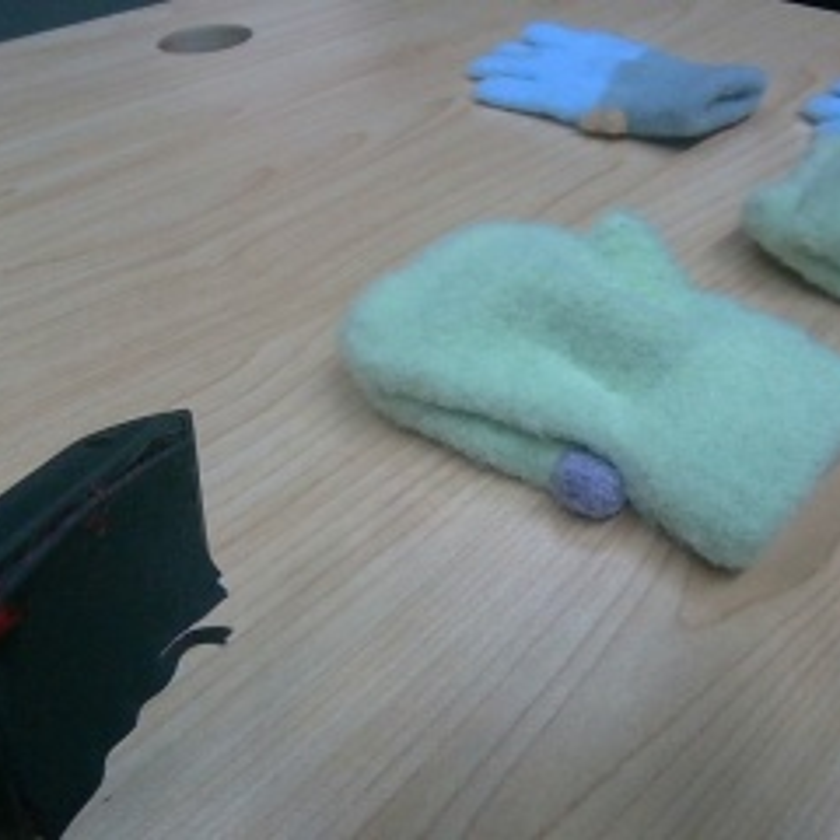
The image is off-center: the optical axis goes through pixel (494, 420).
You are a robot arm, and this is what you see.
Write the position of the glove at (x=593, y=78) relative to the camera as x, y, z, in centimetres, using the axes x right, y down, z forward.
4.1, -14.3, 31.6
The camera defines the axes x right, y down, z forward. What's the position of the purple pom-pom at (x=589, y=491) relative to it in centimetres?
1.9, 1.4, 15.4
